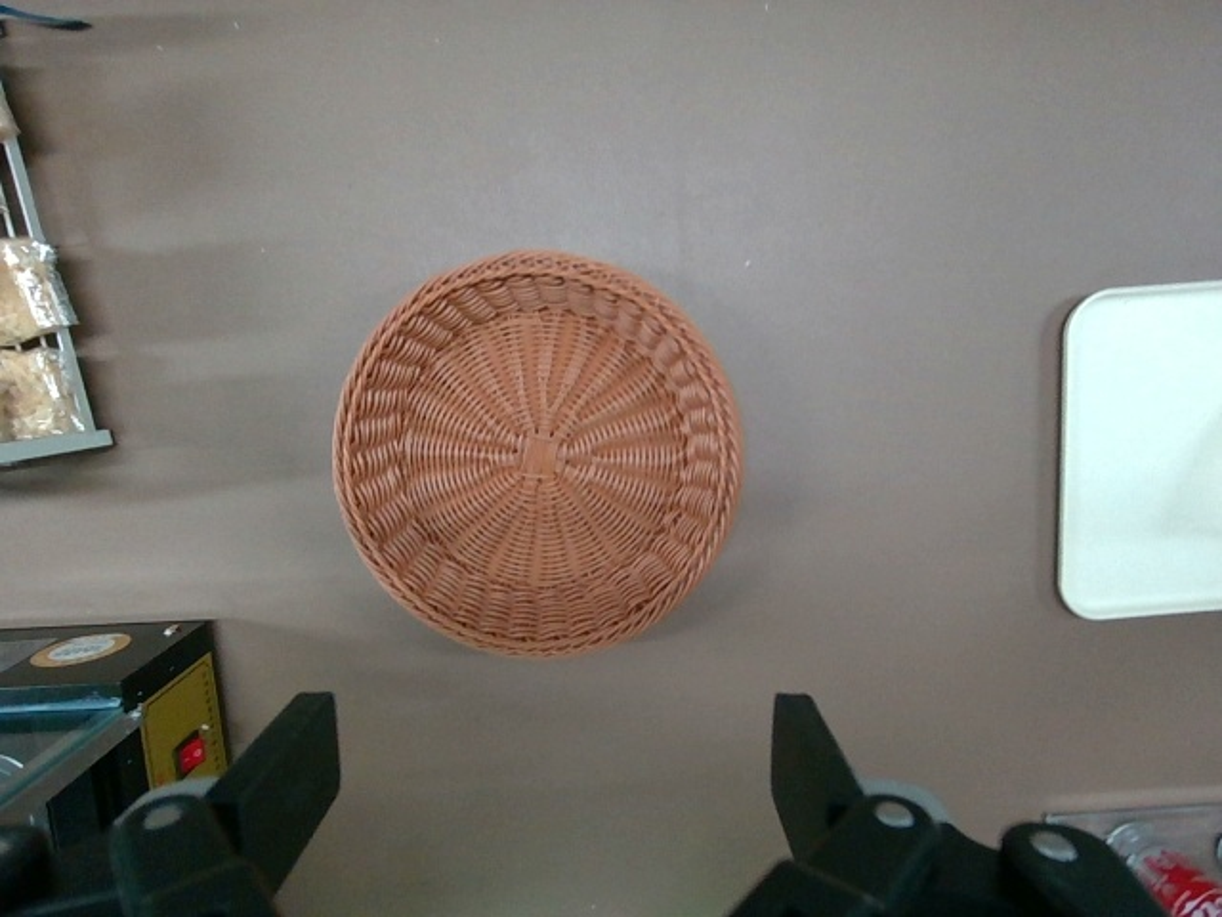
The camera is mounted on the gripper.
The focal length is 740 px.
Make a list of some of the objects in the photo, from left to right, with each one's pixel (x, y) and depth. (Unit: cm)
- clear plastic food package: [33, 298]; 51.3 cm
- clear plastic food package: [37, 392]; 52.4 cm
- black and yellow machine: [94, 719]; 47.0 cm
- round wicker basket: [537, 453]; 56.8 cm
- white plastic tray: [1140, 503]; 59.3 cm

